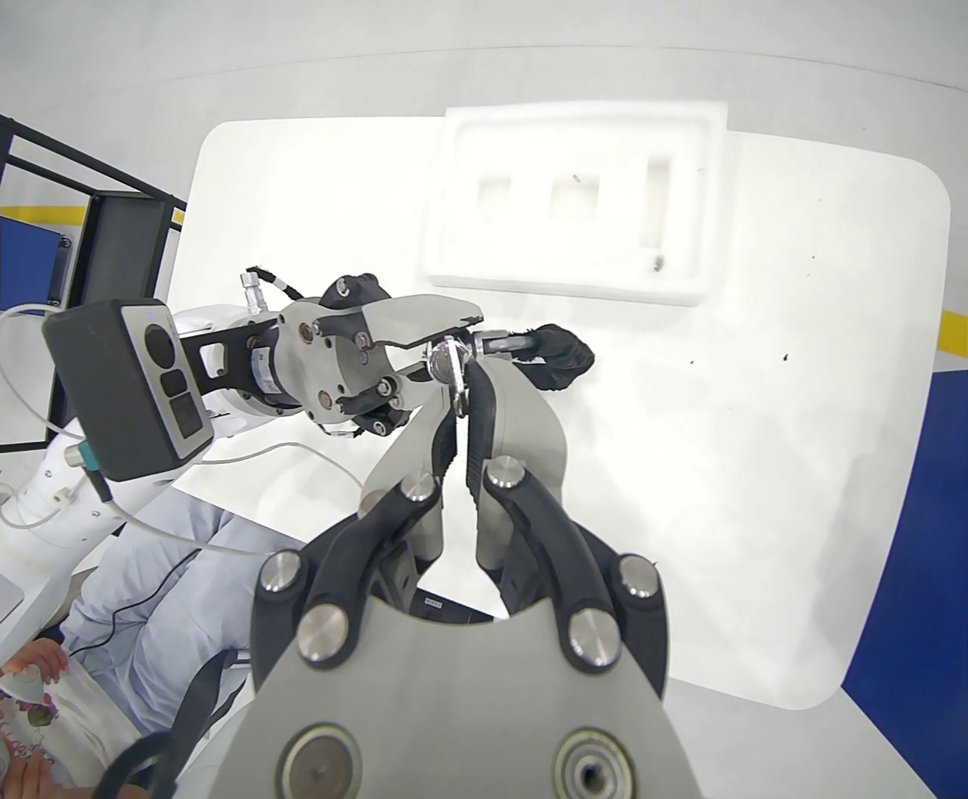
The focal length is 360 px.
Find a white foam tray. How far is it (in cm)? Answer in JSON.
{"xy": [600, 200], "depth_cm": 38.4}
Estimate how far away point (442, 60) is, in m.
1.12
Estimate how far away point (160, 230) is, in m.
0.82
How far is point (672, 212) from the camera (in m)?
0.36
